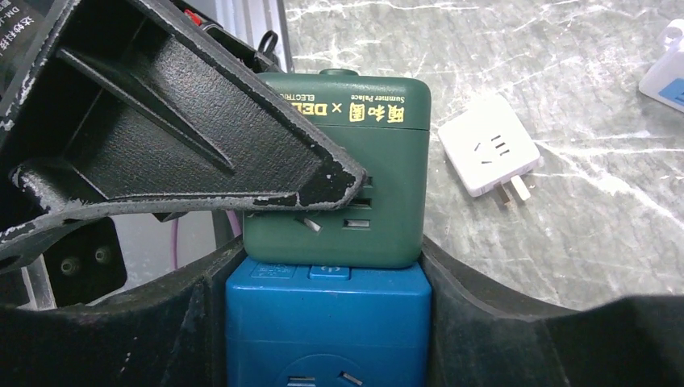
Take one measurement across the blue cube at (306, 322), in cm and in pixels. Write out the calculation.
Actual size ≈ 5.5 cm
Edges: (226, 322), (429, 322)
Size in pixels = 429 - 226 = 203 px
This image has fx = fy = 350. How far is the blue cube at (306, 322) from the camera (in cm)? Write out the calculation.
Depth = focal length · actual size / size in pixels = 350 · 5.5 / 203 = 9.5 cm
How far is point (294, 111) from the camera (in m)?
0.09
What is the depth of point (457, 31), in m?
0.34
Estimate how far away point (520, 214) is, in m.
0.30
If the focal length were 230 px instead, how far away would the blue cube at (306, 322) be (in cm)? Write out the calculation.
Depth = focal length · actual size / size in pixels = 230 · 5.5 / 203 = 6.2 cm
